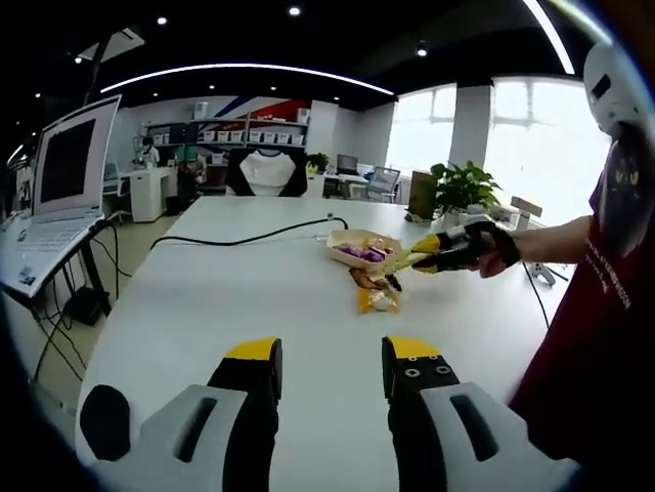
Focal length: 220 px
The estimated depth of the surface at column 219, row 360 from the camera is 200 mm.
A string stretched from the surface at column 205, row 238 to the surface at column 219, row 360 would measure 391 mm.
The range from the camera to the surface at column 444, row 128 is 2615 mm.
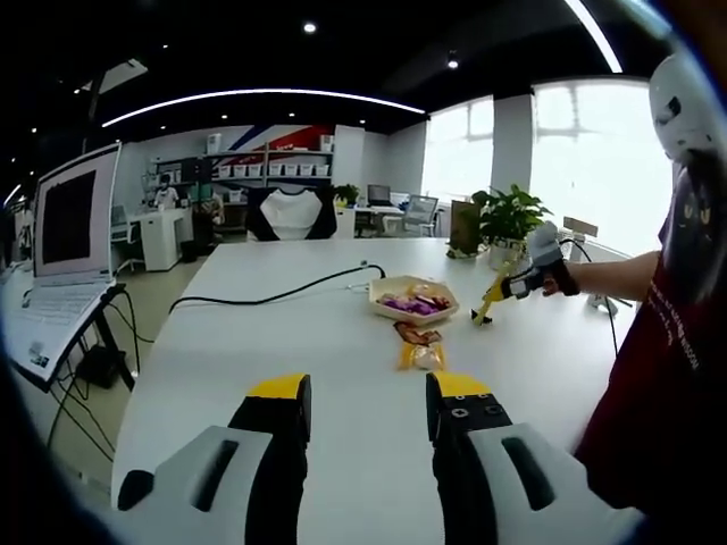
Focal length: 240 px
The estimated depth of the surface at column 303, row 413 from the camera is 86 mm.
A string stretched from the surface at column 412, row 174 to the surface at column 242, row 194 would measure 3454 mm.
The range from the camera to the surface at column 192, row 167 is 2610 mm.
